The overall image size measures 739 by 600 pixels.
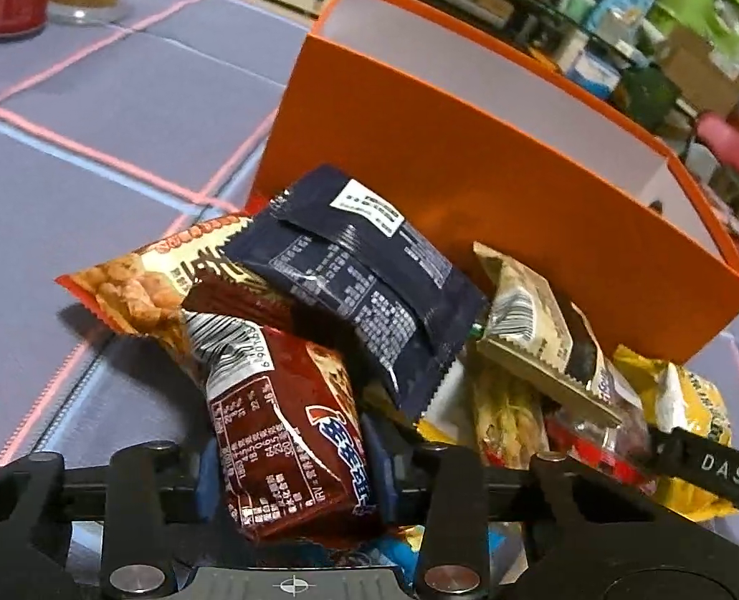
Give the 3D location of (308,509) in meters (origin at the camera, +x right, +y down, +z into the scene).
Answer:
(-0.013, 0.047, 0.112)

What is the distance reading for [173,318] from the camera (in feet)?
0.562

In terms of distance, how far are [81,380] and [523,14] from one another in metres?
1.682

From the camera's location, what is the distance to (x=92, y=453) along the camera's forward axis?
15.6 centimetres

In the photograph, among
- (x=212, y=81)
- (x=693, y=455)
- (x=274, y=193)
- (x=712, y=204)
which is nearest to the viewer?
(x=693, y=455)

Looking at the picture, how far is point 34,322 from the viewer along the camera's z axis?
17.5 centimetres

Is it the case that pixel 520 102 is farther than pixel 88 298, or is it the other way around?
pixel 520 102

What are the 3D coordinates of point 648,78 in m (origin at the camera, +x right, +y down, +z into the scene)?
(0.856, -0.651, 1.353)

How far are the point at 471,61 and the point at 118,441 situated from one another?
1.075ft

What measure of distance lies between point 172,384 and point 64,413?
42 millimetres

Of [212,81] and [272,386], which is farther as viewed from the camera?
[212,81]

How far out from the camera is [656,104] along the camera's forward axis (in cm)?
137.0

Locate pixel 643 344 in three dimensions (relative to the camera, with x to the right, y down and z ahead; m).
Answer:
(0.165, 0.026, 0.290)

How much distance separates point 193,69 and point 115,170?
0.143 metres

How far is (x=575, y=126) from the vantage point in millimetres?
370

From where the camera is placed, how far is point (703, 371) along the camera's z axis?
1.248ft

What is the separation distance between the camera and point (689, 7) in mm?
1437

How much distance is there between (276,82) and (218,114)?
0.081 m

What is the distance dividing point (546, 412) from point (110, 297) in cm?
16.7

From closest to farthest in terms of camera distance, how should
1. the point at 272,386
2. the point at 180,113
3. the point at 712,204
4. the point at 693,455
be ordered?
the point at 272,386, the point at 693,455, the point at 180,113, the point at 712,204

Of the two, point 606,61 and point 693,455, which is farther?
point 606,61

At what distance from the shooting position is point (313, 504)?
0.113 m

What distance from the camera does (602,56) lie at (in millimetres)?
1403
